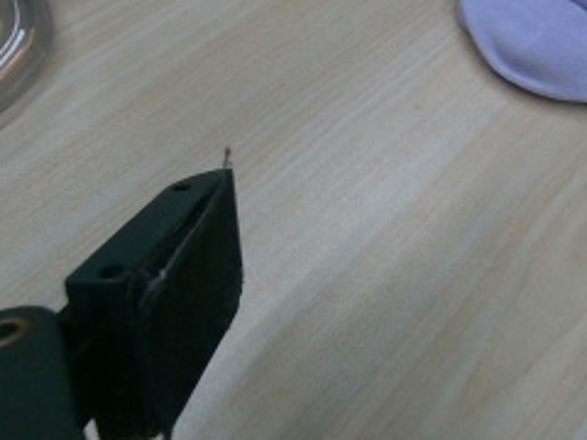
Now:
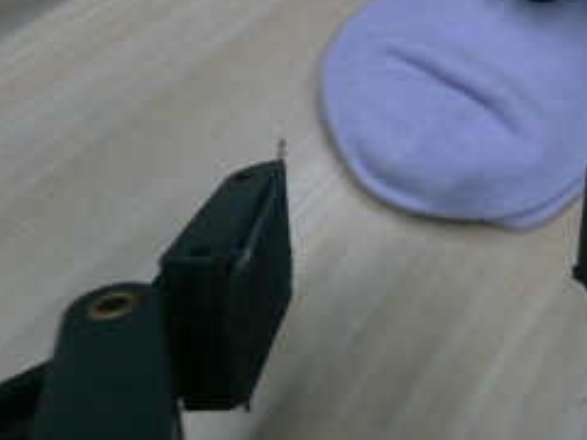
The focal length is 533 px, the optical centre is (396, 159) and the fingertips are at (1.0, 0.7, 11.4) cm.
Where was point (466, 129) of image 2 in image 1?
[580, 30]
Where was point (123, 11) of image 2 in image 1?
out of view
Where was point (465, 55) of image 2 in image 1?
out of view
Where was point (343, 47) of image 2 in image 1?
out of view
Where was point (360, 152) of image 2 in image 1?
[494, 44]
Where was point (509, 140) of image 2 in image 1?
out of view
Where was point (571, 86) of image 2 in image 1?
out of view
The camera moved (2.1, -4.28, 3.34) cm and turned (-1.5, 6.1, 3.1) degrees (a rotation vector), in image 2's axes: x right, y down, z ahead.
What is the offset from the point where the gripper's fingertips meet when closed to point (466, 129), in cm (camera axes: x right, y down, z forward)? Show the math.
Same point in image 1: (580, 30)
Lens distortion: small
Corrected for the turn = (580, 30) rotated by (1.5, -6.1, -3.1) degrees = (512, 11)
Disparity in y = 11 − 129 = -118 px
Pixels from centre = 11 − 159 = -148 px
Depth = (focal length × move down − pixels from centre × move ahead) / disparity = (533 × (-4.28) − (-148) × 3.34) / (-118) = (-2281.24 − (-494.32)) / (-118) = -1786.92 / (-118) = 15.1 cm
Right of the camera = (x − centre x) × depth / focal length = (466 − 396) × 15.1 / 533 = 2.0 cm
Down from the camera = (y − centre y) × depth / focal length = (129 − 159) × 15.1 / 533 = -0.8 cm
From the fingertips = (right, down, depth) − fingertips = (2.0, -0.8, 15.1) − (1.0, 0.7, 11.4) = (1.0, -1.5, 3.7) cm
Between the fingers? no
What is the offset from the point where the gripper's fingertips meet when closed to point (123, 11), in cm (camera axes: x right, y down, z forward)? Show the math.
Same point in image 1: out of view, so can't triangulate
Depth by eye ≈ 15.4 cm
Right of the camera = (x − centre x) × depth / focal length = (123 − 396) × 15.4 / 533 = -7.9 cm
Down from the camera = (y − centre y) × depth / focal length = (11 − 159) × 15.4 / 533 = -4.3 cm
From the fingertips = (right, down, depth) − fingertips = (-7.9, -4.3, 15.4) − (1.0, 0.7, 11.4) = (-8.9, -5.0, 4.0) cm
Between the fingers? no
